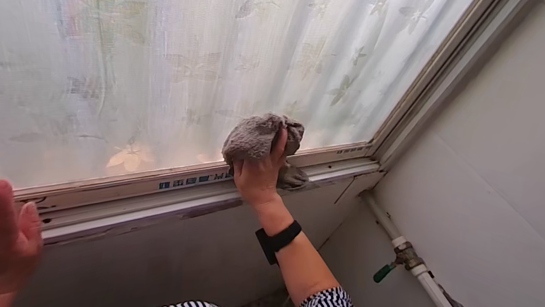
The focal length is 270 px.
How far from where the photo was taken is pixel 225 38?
354mm

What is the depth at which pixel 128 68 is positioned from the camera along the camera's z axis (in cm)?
32.8

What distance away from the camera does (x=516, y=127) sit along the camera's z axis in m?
0.58

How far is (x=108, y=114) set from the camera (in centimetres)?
36.0

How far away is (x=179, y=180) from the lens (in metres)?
0.50

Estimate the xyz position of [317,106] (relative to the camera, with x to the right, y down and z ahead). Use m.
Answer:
(0.089, -0.093, 0.542)

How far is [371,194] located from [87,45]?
78.6 centimetres

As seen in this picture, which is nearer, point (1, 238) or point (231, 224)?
point (1, 238)

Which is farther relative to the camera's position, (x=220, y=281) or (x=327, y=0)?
(x=220, y=281)

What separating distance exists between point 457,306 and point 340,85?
1.986ft

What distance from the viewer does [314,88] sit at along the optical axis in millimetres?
494

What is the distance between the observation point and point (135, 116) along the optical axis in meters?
0.38

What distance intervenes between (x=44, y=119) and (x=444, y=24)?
66.2cm

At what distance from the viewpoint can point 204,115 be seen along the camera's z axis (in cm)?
43.2

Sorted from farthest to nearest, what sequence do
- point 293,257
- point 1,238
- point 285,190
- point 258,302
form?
point 258,302 > point 285,190 > point 293,257 > point 1,238

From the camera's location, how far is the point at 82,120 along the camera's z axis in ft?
1.15

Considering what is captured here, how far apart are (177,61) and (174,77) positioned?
2.4 centimetres

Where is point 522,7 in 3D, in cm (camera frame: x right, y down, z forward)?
(44.7, -26.0, 49.0)

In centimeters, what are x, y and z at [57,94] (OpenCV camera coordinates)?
(-24.9, -6.8, 31.7)

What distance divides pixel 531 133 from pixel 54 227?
34.70 inches

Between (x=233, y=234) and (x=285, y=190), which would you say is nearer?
(x=285, y=190)

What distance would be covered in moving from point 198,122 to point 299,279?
12.11 inches

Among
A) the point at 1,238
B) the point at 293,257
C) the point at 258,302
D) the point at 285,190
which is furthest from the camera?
the point at 258,302
